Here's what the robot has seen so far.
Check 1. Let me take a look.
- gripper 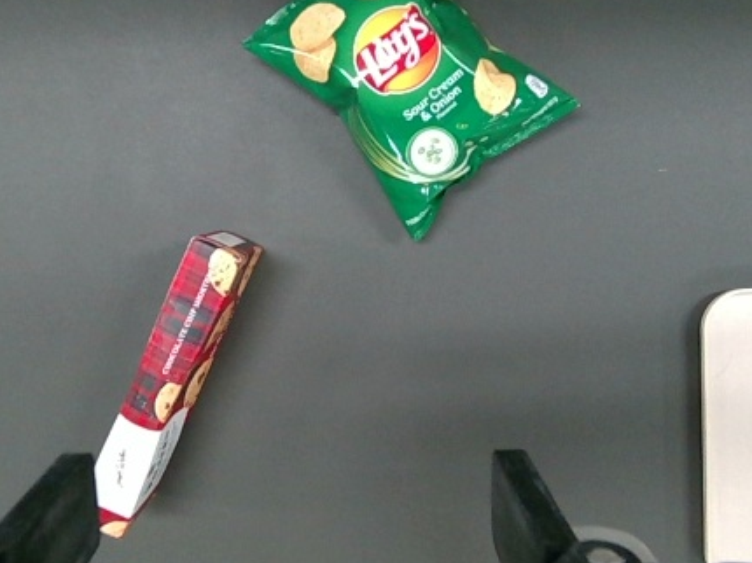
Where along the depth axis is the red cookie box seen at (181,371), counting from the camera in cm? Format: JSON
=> {"estimate_cm": 49.5}
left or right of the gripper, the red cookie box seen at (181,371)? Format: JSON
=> {"estimate": "left"}
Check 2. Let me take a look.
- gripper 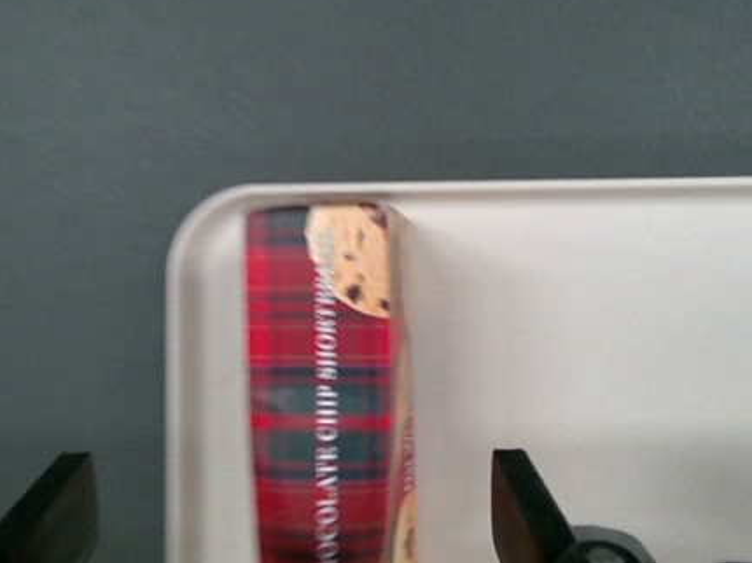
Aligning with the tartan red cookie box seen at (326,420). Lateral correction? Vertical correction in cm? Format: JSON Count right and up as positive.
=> {"right_cm": 0.9, "up_cm": 1.0}
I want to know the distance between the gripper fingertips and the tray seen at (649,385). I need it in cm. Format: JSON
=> {"estimate_cm": 14.9}
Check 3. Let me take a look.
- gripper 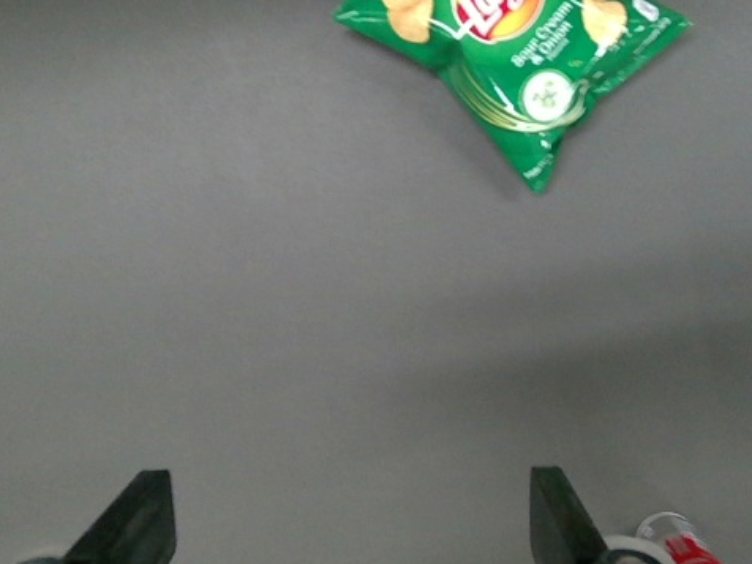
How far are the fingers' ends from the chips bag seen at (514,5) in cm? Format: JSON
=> {"estimate_cm": 35.8}
